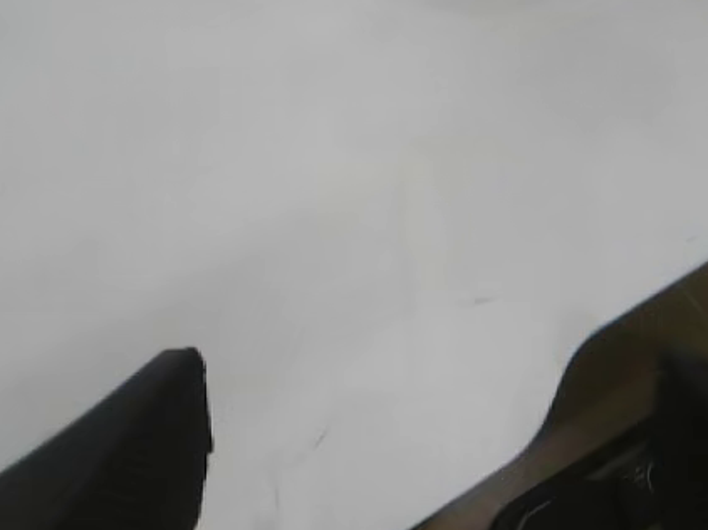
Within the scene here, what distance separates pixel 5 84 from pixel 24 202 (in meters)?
0.059

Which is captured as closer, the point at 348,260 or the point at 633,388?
the point at 348,260

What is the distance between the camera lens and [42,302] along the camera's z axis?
362 millimetres

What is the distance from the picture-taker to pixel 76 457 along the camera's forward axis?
0.094 m

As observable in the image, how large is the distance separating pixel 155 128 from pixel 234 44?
0.053 metres

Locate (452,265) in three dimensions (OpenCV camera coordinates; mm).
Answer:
(40, 0, 353)

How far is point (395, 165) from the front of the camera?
1.213ft

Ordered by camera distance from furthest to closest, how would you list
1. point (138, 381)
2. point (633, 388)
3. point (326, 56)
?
point (633, 388) > point (326, 56) > point (138, 381)

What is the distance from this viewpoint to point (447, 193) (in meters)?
0.364

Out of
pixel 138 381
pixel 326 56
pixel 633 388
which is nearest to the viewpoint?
pixel 138 381

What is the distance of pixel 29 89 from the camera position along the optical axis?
394mm

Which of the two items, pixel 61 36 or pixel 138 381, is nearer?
pixel 138 381

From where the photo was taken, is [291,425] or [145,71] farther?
[145,71]

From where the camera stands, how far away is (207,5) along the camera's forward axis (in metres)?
0.402

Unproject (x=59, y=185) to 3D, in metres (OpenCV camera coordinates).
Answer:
(-0.123, -0.034, 0.378)

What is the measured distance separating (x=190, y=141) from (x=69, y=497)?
307 millimetres

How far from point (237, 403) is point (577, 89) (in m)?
0.197

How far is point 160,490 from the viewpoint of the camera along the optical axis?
0.356 ft

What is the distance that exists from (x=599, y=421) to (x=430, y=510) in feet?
2.224

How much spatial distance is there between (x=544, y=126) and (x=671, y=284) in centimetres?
8.6

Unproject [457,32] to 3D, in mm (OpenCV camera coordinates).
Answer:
(47, -106, 389)

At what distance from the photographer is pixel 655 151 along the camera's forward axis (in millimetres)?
363

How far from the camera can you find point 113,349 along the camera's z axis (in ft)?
1.159
